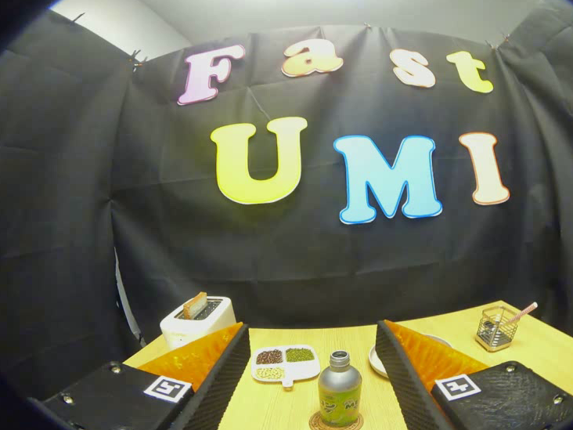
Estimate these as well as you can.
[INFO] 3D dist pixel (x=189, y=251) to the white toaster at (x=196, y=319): 13 inches
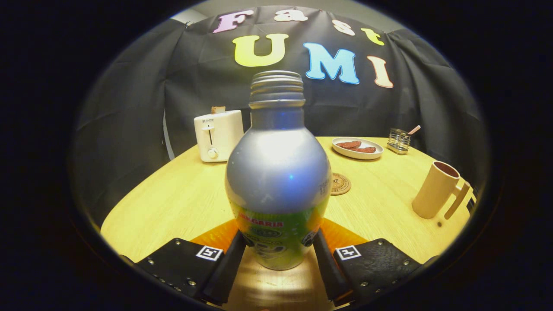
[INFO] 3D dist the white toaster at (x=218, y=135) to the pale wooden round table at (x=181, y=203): 8 inches
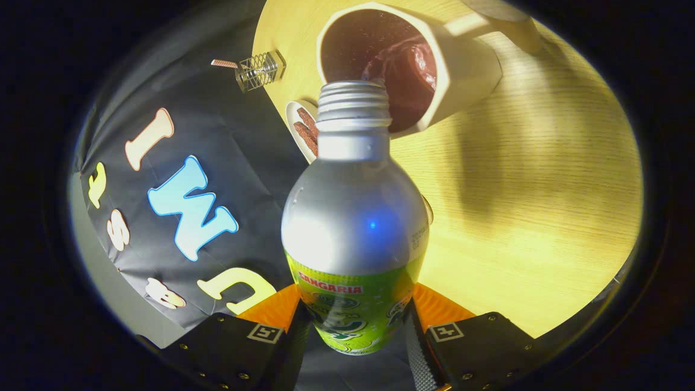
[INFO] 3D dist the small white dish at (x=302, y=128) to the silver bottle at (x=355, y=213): 16 inches
